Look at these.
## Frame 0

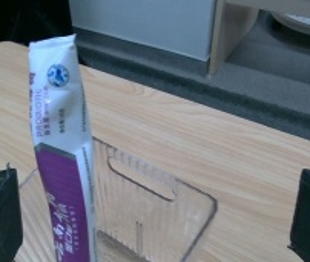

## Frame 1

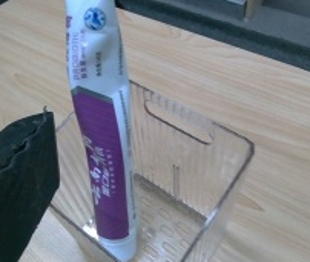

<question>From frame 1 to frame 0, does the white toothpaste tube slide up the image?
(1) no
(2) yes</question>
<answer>1</answer>
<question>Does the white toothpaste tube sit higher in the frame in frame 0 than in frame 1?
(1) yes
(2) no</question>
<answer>2</answer>
